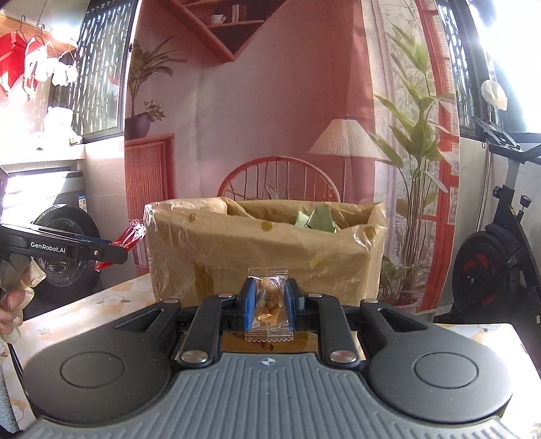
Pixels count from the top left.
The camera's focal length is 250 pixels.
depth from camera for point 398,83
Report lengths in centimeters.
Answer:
About 69.2 centimeters.
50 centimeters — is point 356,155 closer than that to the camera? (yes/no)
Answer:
No
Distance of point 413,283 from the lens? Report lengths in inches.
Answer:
It's about 33.2 inches away.
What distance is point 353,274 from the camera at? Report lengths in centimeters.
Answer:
I'd say 18.6 centimeters.
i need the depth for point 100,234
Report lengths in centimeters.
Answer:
Depth: 116.6 centimeters.
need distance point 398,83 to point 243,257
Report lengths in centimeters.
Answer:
I'd say 83.5 centimeters.
